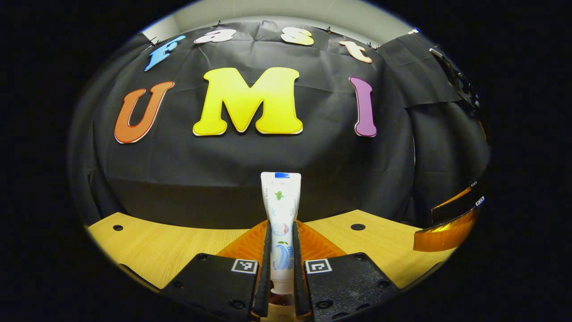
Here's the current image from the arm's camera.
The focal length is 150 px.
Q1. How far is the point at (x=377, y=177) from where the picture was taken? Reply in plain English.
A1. The range from the camera to the point at (x=377, y=177) is 52.2 cm.

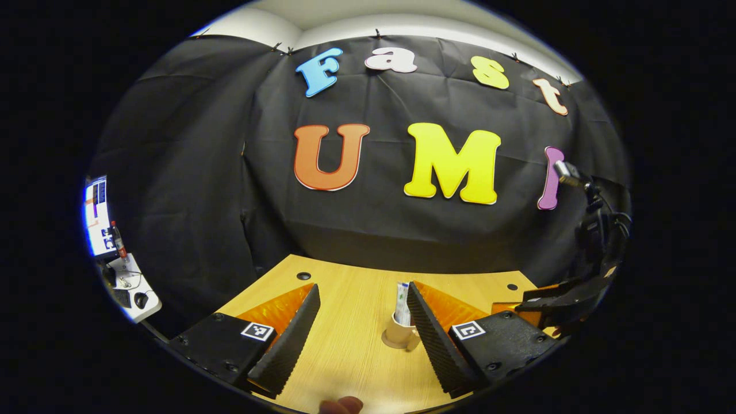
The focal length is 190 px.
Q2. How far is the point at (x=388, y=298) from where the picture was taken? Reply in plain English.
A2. The range from the camera to the point at (x=388, y=298) is 47.5 cm.

